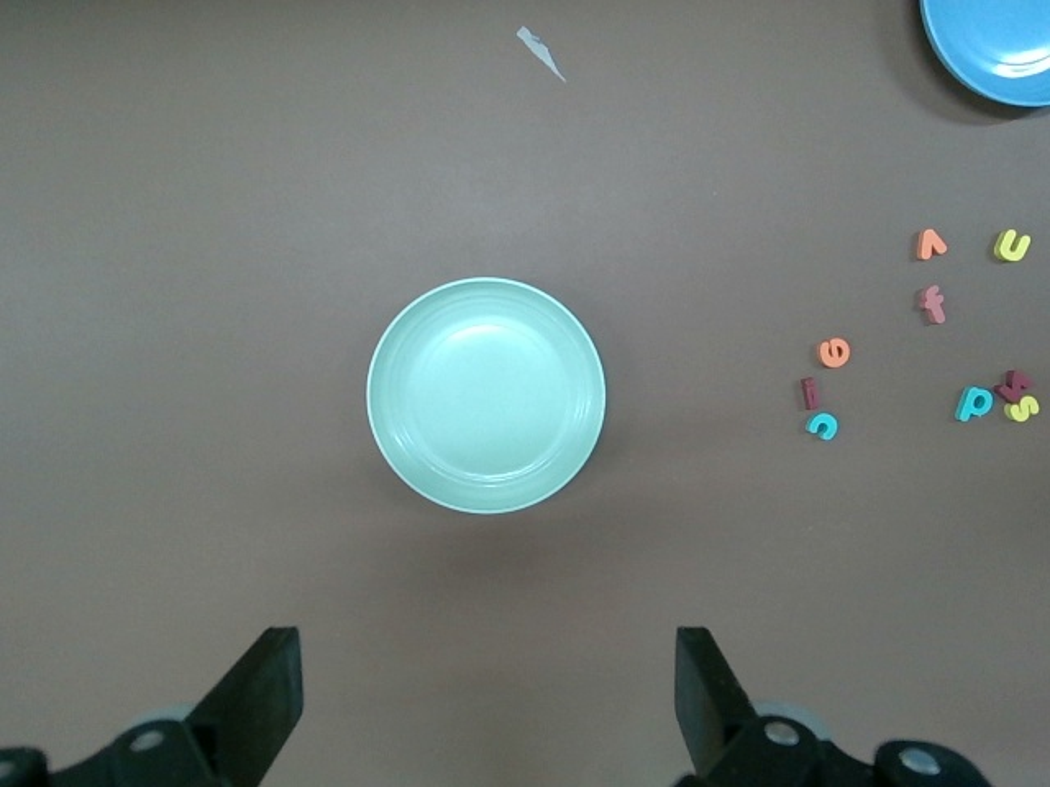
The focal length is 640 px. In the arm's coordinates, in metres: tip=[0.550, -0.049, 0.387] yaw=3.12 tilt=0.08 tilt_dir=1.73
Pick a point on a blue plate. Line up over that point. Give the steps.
Blue plate: at (486, 381)
Going straight down, the gripper lands at: (511, 399)
Offset right in the image ≈ -0.021 m
Offset up in the image ≈ 0.016 m
Image right, in the arm's axes = (cos(yaw), sin(yaw)) = (cos(3.12), sin(3.12)) = (-1.000, 0.022)
Image up, in the arm's axes = (-sin(yaw), cos(yaw)) = (-0.022, -1.000)
Move = offset right × image right + offset up × image up = -0.021 × (-1.000, 0.022) + 0.016 × (-0.022, -1.000) = (0.021, -0.016) m
Target = tip + move = (0.550, -0.049) + (0.021, -0.016) = (0.571, -0.065) m
Length of the move = √(0.021² + (-0.016)²) = 0.026 m
Lined up already (within 0.02 m)? 0.026 ≥ 0.02, so no
